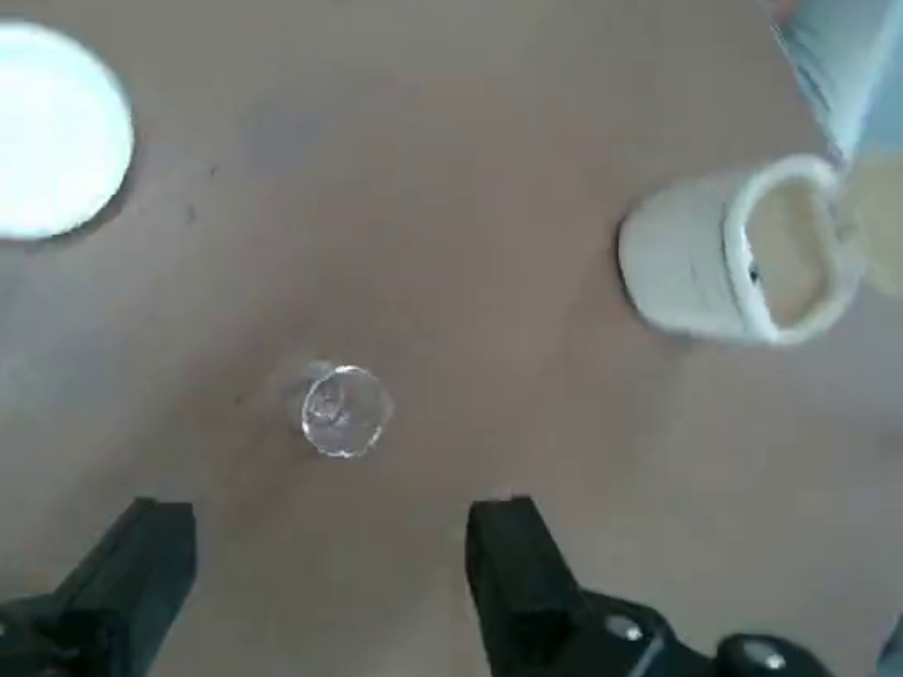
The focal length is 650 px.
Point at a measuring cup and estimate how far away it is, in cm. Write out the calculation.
Location: (343, 410)
Opposite edges: (309, 440), (369, 373)
Apparent size = √((369 − 309)² + (440 − 373)²) = 90 px
Actual size ≈ 6.8 cm
Distance from the camera = focal length × actual size ÷ apparent size = 650 × 6.8 ÷ 90 = 49.1 cm
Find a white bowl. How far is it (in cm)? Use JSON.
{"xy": [14, 127], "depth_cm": 39.9}
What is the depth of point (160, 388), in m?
0.444
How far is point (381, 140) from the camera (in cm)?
49.9
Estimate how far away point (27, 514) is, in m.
0.415
